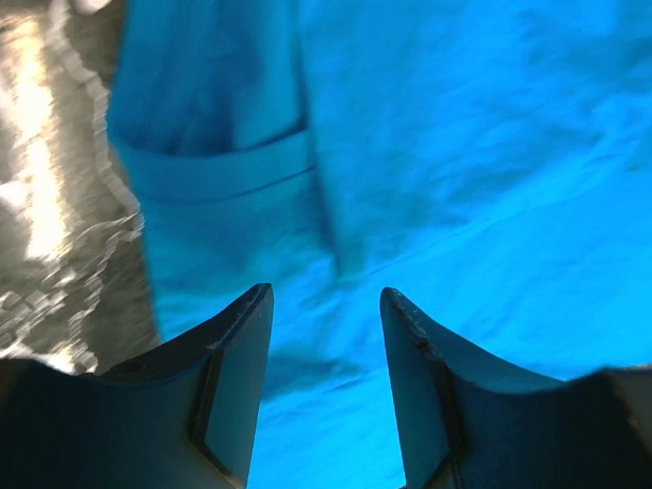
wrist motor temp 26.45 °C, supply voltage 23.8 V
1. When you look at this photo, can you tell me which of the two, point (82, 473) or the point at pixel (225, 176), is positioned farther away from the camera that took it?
The point at pixel (225, 176).
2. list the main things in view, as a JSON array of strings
["cloth", "gripper fingers", "dark shiny surface"]
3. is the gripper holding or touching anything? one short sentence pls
The gripper fingers are open with nothing gripped between them, and I can't tell if they're touching the fabric below.
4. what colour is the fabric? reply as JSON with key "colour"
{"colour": "blue"}
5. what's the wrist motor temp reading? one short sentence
The wrist motor temperature reads 26.45 °C.
